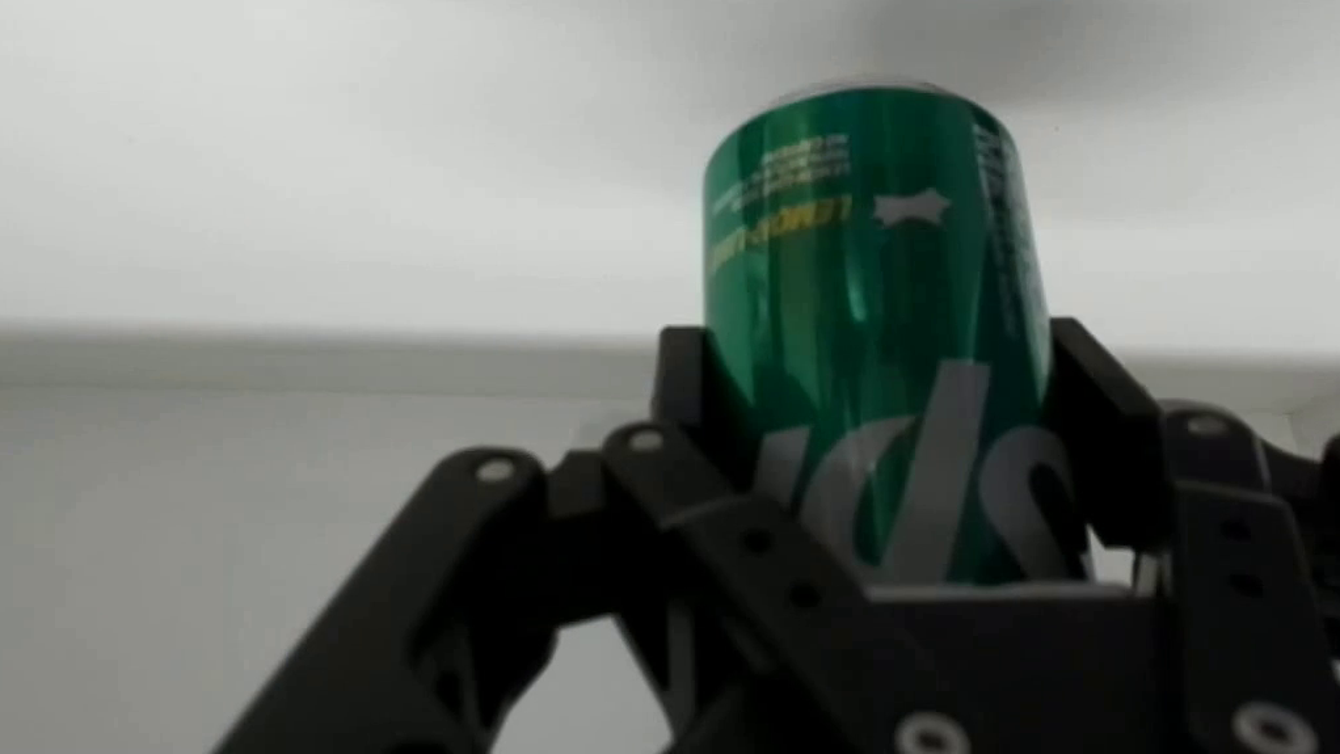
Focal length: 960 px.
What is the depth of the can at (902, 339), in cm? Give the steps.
True span ≈ 5.2 cm
Edge pixels: (715, 364), (1049, 321)
Span in the image = √((1049 − 715)² + (364 − 321)²) = 337 px
Depth = focal length × true span ÷ span in the image = 960 × 5.2 ÷ 337 = 14.8 cm
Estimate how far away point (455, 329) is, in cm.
41.7
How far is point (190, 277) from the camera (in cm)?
37.8
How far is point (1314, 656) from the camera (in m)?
0.076
